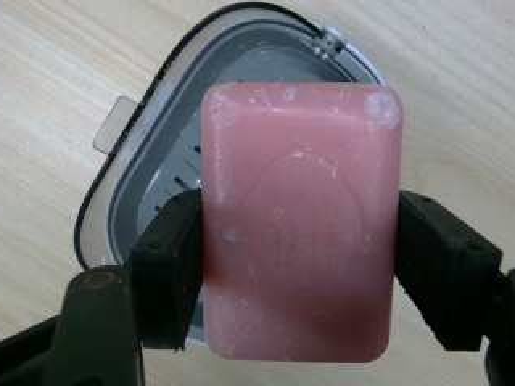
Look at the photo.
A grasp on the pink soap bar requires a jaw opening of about 5 cm.
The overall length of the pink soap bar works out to 7 cm.
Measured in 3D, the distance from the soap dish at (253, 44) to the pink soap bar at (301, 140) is 7 cm.
